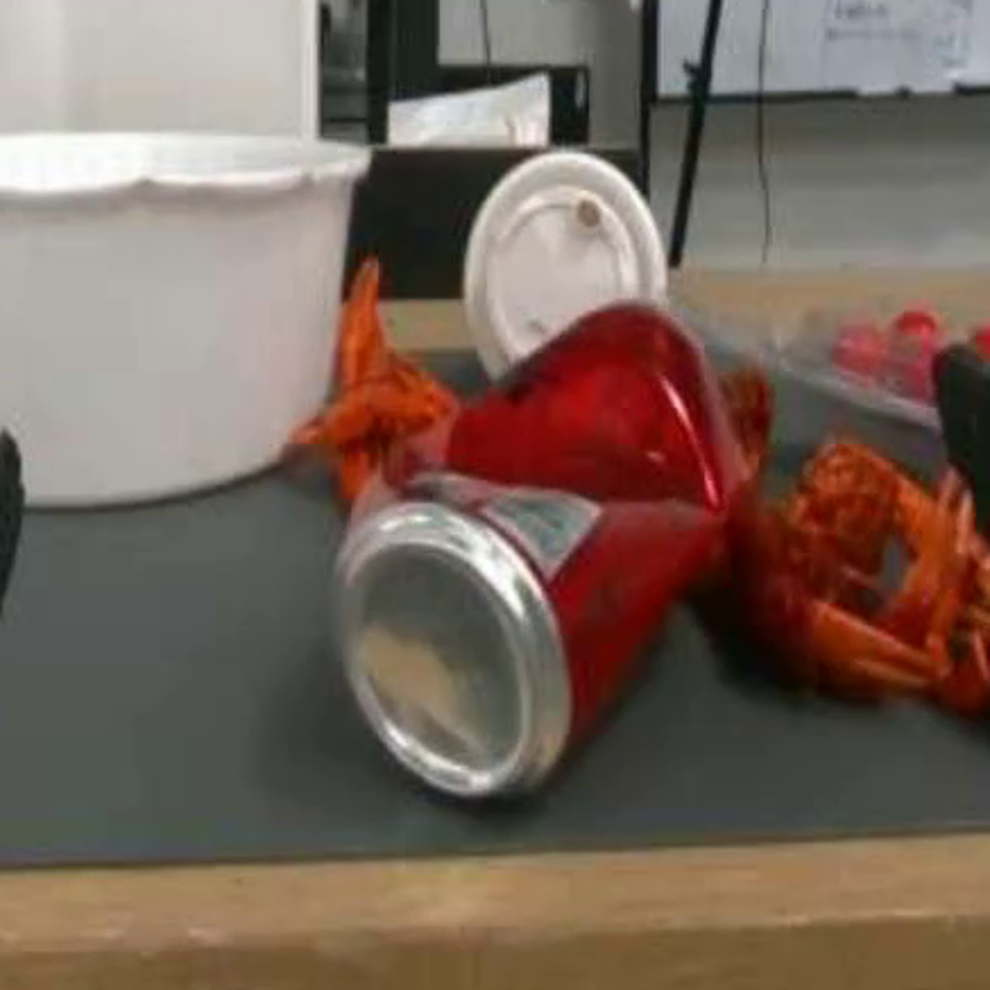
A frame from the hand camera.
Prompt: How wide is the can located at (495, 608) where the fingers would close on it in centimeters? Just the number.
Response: 6.5

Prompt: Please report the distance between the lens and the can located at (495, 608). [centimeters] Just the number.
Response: 20.6

